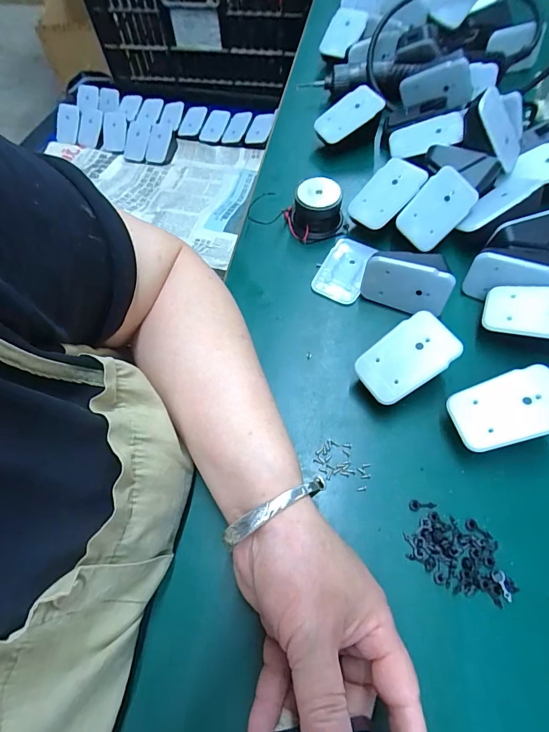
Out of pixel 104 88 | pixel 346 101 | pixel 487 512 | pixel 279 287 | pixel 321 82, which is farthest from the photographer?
pixel 104 88

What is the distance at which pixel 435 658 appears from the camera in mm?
231

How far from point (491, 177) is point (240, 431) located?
32.8cm

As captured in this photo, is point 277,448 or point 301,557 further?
point 277,448

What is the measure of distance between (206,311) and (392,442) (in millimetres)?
163

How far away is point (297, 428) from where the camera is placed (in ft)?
0.966

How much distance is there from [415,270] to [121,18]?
3.284ft

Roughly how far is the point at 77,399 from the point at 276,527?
11.6cm

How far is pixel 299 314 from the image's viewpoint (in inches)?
13.47

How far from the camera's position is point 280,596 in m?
0.179

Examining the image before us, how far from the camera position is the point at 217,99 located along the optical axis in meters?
0.751

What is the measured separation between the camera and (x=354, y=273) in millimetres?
352

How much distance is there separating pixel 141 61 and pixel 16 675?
45.30 inches

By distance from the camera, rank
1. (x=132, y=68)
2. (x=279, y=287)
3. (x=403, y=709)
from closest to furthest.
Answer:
(x=403, y=709) < (x=279, y=287) < (x=132, y=68)

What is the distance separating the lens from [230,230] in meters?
0.615

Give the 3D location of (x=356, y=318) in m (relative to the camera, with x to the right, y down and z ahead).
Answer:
(0.071, -0.041, 0.342)

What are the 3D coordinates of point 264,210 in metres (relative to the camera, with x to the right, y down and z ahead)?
(-0.009, -0.147, 0.374)

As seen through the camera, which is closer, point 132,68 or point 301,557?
point 301,557

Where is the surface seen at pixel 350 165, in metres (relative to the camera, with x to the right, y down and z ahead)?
(0.083, -0.218, 0.428)

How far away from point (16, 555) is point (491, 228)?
0.392 m

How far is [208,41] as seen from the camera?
0.814 metres

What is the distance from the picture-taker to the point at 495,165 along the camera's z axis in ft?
1.162
